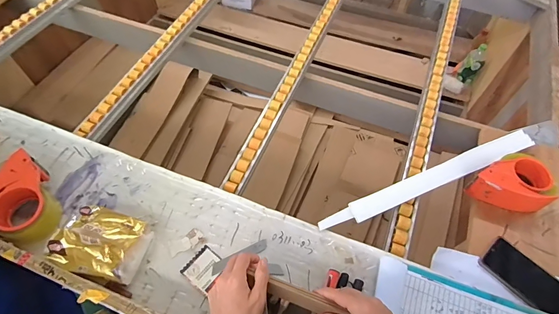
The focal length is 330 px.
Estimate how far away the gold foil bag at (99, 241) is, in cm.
55.2
